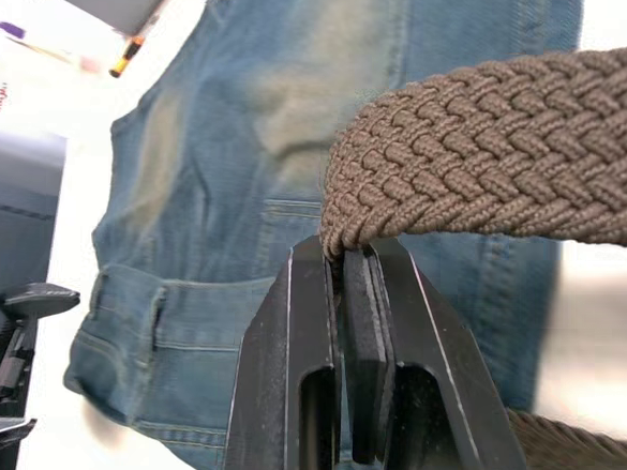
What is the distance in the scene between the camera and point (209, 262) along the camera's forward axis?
0.959 feet

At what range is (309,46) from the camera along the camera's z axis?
0.296m

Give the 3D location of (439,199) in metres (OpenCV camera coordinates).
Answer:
(0.020, -0.005, 0.065)

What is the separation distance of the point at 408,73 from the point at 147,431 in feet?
0.905

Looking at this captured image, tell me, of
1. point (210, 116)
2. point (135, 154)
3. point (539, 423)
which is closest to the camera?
point (539, 423)

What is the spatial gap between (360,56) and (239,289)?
16.3cm

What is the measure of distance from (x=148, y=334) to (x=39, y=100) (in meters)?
0.613

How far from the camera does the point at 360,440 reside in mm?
65

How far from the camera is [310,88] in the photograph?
27.6 cm

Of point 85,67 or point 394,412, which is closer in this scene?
point 394,412

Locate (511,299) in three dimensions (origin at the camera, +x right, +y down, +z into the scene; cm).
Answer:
(7.7, 2.5, 16.2)

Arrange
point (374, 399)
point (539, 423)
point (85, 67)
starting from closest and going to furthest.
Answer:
point (374, 399) → point (539, 423) → point (85, 67)

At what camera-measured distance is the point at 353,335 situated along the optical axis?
63 millimetres

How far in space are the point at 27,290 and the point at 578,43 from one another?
0.358m

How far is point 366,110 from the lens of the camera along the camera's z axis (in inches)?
3.12

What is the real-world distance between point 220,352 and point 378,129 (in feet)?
0.673

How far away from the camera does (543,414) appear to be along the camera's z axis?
0.471 feet

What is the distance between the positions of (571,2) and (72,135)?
0.797 m

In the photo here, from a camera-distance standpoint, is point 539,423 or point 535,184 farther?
point 539,423

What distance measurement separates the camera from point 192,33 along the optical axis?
47.2 centimetres

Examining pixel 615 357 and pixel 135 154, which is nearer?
pixel 615 357

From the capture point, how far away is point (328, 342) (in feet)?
0.200

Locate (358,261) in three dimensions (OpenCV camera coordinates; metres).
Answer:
(0.008, 0.005, 0.073)
